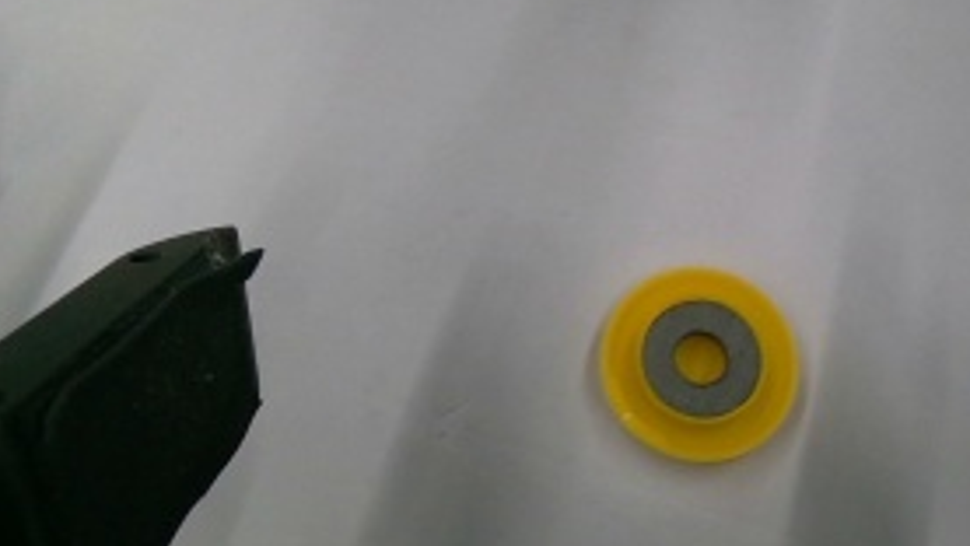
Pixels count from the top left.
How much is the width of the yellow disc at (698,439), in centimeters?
About 2.9 centimeters

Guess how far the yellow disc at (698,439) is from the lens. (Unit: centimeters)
About 11.0 centimeters

